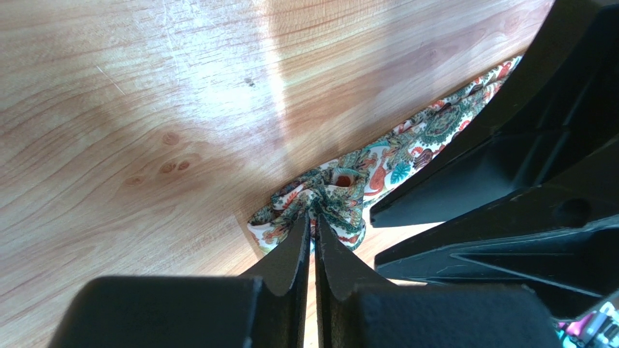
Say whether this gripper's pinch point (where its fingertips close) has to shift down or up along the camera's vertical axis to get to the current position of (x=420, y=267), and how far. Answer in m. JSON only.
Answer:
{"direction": "down", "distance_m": 0.018}

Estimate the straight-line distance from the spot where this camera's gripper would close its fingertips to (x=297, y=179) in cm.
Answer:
1.9

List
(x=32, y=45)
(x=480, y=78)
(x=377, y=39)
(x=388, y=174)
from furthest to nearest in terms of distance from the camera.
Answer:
(x=480, y=78), (x=388, y=174), (x=377, y=39), (x=32, y=45)

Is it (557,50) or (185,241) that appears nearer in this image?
(557,50)

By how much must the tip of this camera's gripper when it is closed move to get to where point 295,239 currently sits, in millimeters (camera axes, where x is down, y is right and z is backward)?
(2, -5, 45)

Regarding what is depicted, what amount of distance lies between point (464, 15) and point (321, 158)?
11.6 cm

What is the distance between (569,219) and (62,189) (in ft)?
0.489

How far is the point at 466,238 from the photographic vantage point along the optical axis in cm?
11.2

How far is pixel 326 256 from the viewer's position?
0.090m

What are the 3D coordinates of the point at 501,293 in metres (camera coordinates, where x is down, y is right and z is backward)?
(0.012, 0.020, -0.033)

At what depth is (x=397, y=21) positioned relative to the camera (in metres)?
0.145

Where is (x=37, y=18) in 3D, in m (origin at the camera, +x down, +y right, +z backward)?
(-0.037, -0.065, -0.073)

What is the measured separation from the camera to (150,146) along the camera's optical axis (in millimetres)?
102

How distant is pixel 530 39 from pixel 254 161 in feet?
0.781

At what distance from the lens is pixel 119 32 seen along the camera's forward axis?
84mm

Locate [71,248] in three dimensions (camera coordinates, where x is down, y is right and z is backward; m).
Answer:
(0.023, -0.079, -0.101)

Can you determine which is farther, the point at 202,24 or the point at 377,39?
the point at 377,39

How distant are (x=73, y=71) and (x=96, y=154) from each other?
24 mm

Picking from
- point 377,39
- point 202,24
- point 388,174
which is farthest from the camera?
point 388,174

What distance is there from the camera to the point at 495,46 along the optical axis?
209 millimetres

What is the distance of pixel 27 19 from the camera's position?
7.2cm

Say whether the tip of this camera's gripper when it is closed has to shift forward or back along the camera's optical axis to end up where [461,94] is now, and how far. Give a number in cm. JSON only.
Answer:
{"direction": "forward", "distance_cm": 5.8}

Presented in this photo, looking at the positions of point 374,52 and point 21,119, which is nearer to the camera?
point 21,119

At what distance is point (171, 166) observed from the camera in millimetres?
110

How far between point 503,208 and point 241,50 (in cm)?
10.4

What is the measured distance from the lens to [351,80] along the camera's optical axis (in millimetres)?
144

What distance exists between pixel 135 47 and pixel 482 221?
0.123 metres
